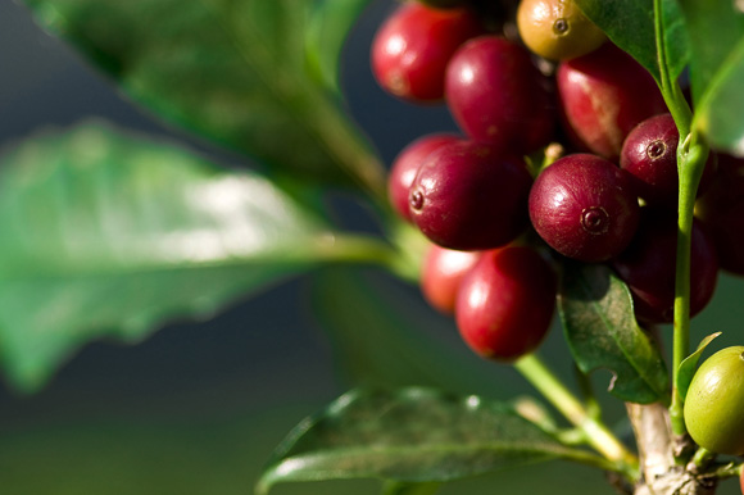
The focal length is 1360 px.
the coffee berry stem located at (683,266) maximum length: 4 cm
